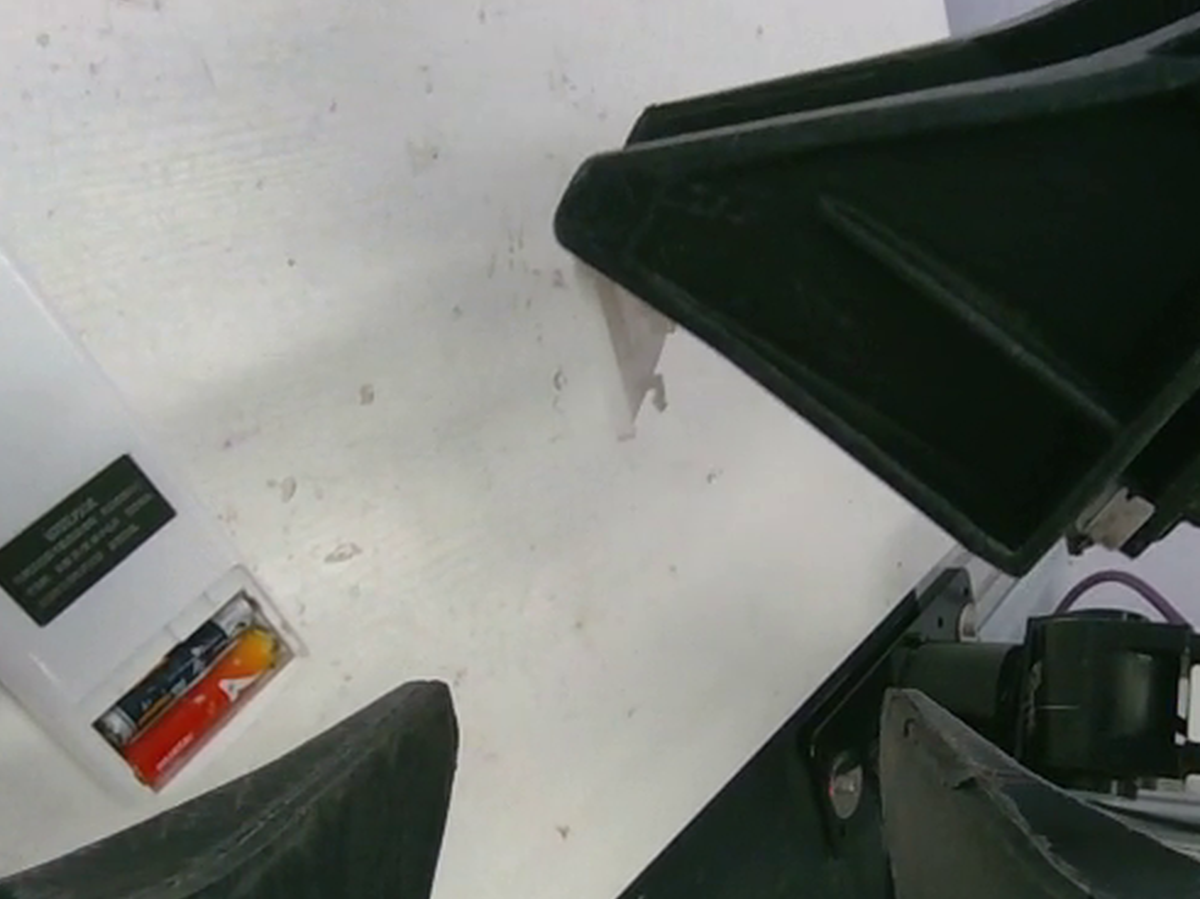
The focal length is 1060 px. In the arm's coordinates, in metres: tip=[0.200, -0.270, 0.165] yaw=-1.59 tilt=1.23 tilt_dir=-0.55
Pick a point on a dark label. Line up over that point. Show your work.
Dark label: pixel (47, 565)
Where the gripper would land: (151, 680)
Gap right in the image: about -0.023 m
Gap up in the image: about 0.024 m
Image right, in the arm's axes = (cos(yaw), sin(yaw)) = (cos(-1.59), sin(-1.59)) = (-0.019, -1.000)
Image up, in the arm's axes = (-sin(yaw), cos(yaw)) = (1.000, -0.019)
Move = gap right * image right + gap up * image up = -0.023 * (-0.019, -1.000) + 0.024 * (1.000, -0.019) = (0.024, 0.023) m
New position = tip + move = (0.200, -0.270) + (0.024, 0.023) = (0.224, -0.247) m
Distance to move = sqrt(0.024^2 + 0.023^2) = 0.033 m
Lined up to begin with (within 0.02 m)? 0.033 >= 0.02, so no
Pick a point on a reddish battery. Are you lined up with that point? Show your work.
Reddish battery: pixel (162, 743)
Where the gripper would land: (151, 680)
Gap right in the image: about 0.003 m
Gap up in the image: about -0.014 m
Image right, in the arm's axes = (cos(yaw), sin(yaw)) = (cos(-1.59), sin(-1.59)) = (-0.019, -1.000)
Image up, in the arm's axes = (-sin(yaw), cos(yaw)) = (1.000, -0.019)
Move = gap right * image right + gap up * image up = 0.003 * (-0.019, -1.000) + (-0.014) * (1.000, -0.019) = (-0.014, -0.003) m
New position = tip + move = (0.200, -0.270) + (-0.014, -0.003) = (0.186, -0.273) m
Distance to move = sqrt((-0.014)^2 + (-0.003)^2) = 0.014 m
Lined up (within 0.02 m)? 0.014 < 0.02, so yes
